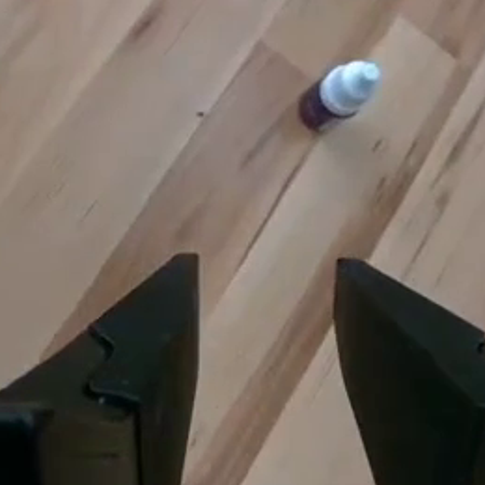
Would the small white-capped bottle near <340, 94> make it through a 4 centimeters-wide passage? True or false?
True.
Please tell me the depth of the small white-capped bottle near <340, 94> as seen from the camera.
0.215 meters.
